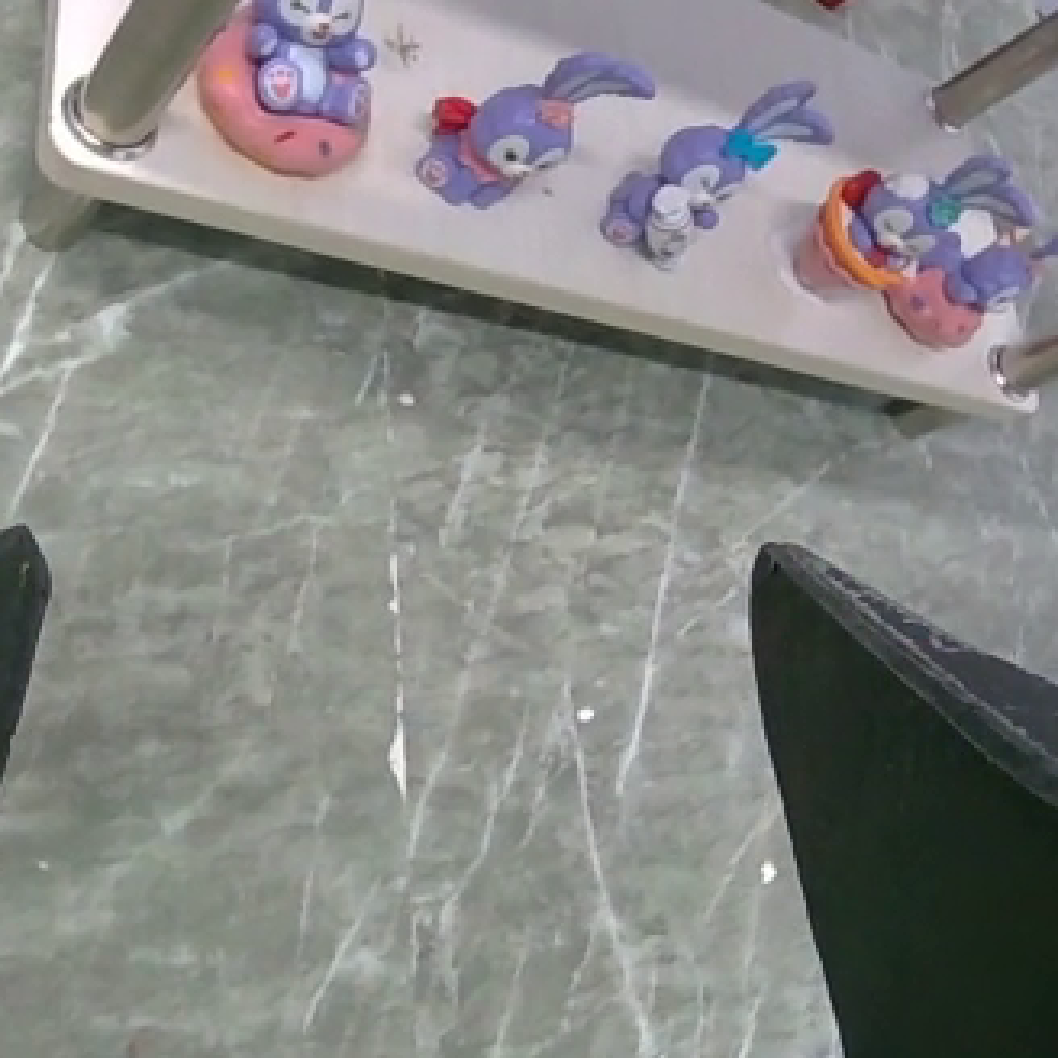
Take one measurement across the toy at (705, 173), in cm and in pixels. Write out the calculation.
Real size ≈ 9.5 cm
Opposite edges: (616, 244), (814, 88)
Size in pixels = √((814 - 616)² + (244 - 88)²) = 252 px
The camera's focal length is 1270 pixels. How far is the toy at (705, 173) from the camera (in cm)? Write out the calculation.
Distance from the camera = focal length · real size / size in pixels = 1270 · 9.5 / 252 = 47.9 cm
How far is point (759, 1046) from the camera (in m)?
0.48
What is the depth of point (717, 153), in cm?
47.6
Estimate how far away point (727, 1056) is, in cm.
47.6
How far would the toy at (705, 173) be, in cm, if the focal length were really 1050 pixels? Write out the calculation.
Distance from the camera = focal length · real size / size in pixels = 1050 · 9.5 / 252 = 39.6 cm
